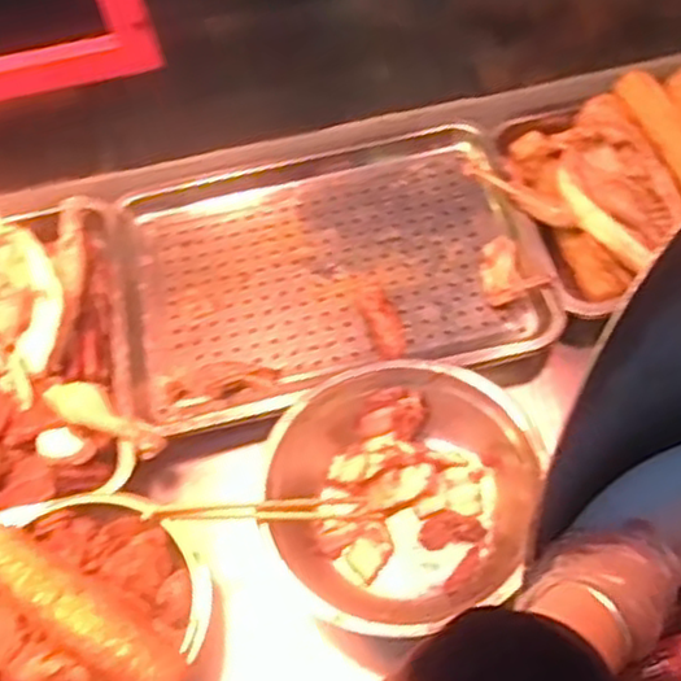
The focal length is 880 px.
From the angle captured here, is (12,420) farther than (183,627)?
Yes

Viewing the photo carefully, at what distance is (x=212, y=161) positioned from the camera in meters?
0.964

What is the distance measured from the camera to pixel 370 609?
665mm

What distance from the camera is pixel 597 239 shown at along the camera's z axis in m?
0.766

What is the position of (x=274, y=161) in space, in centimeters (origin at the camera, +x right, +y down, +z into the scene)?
(-7.1, -19.4, 96.8)

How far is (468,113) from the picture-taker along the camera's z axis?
0.940 m

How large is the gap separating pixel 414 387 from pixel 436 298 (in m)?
0.111

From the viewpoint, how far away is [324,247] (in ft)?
2.877

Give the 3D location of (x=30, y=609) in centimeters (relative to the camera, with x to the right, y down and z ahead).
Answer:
(-22.1, 19.3, 64.0)

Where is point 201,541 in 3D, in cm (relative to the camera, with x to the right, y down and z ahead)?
(-15.1, 22.1, 96.9)

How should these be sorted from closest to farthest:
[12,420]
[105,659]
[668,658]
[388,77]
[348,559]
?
[668,658]
[105,659]
[348,559]
[12,420]
[388,77]

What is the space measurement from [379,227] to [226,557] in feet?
1.301

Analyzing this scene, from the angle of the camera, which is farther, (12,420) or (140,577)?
(12,420)

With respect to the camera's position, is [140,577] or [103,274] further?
[103,274]

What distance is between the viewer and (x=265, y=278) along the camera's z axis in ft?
2.845

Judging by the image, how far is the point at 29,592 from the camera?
2.098 feet

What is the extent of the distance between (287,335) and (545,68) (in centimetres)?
43.4

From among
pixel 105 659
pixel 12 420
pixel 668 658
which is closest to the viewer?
pixel 668 658

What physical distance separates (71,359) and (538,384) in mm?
429

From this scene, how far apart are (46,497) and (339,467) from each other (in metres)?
0.247

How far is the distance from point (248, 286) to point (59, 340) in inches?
7.17

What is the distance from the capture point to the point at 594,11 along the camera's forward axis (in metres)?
0.990

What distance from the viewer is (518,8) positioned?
964 millimetres
